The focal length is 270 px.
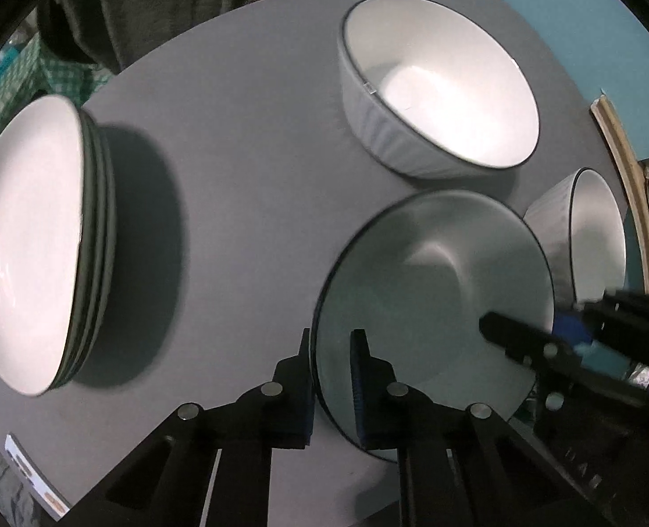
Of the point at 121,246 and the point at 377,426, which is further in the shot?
the point at 121,246

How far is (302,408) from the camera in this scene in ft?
0.233

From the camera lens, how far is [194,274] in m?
0.141

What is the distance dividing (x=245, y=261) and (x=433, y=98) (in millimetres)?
159

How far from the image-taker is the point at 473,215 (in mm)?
118

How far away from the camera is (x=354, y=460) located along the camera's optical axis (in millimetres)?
152

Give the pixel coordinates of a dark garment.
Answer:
(154, 6)

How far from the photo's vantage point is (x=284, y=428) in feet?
0.207

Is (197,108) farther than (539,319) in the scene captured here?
Yes

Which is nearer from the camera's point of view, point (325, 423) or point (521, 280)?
point (521, 280)

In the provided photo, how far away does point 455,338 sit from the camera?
0.140 metres

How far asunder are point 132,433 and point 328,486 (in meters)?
0.146

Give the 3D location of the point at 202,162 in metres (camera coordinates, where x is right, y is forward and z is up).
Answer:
(-0.072, 0.142, 0.059)

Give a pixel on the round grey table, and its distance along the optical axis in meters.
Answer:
[244, 143], 0.146 meters

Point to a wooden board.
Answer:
(619,153)

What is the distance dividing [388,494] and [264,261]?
0.204 m

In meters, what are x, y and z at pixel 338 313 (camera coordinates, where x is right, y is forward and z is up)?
(0.006, 0.124, -0.023)

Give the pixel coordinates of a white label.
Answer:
(25,474)

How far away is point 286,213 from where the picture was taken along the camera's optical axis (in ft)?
0.493

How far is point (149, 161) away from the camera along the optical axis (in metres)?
0.136
